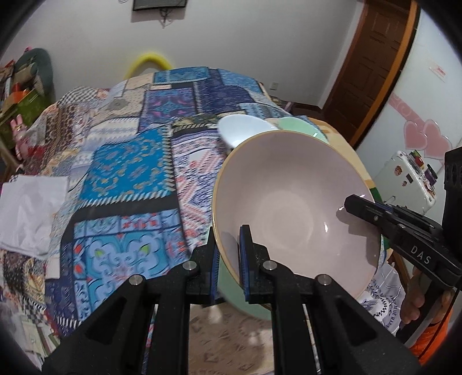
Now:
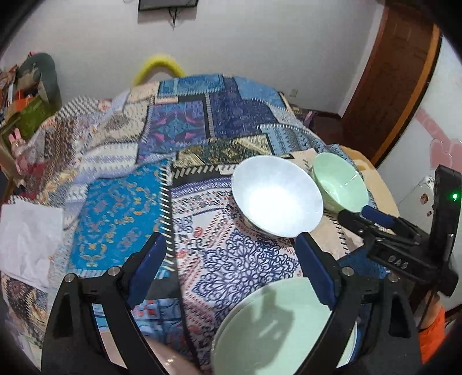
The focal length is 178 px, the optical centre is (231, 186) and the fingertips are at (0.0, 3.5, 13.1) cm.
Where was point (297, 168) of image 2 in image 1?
[267, 123]
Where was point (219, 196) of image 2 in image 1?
[208, 141]
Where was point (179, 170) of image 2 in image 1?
[177, 126]
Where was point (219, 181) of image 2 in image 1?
[208, 132]
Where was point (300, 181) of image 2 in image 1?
[270, 129]
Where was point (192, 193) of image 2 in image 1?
[187, 140]
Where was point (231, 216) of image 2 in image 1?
[218, 153]
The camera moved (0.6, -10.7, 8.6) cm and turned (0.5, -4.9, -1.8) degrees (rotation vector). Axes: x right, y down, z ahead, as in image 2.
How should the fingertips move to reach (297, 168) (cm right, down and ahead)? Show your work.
Match in image 1: (267, 123)
Lens distortion: too large to triangulate
Depth ≈ 28.8 cm
Right of the camera ≈ 11.4 cm
Down from the camera ≈ -3.0 cm
From the fingertips = (right, down, depth) − fingertips = (11.4, -3.0, 28.8) − (0.0, 3.5, 13.1) = (11.4, -6.5, 15.7) cm
Is that point where the fingertips would close? no
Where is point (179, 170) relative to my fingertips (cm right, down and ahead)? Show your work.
Match in image 1: (177, 126)
Lens distortion: too large to triangulate
Depth ≈ 30.2 cm
Right of the camera ≈ -9.1 cm
Down from the camera ≈ -2.9 cm
From the fingertips = (right, down, depth) − fingertips = (-9.1, -2.9, 30.2) − (0.0, 3.5, 13.1) = (-9.1, -6.4, 17.1) cm
Is that point where the fingertips would close? no
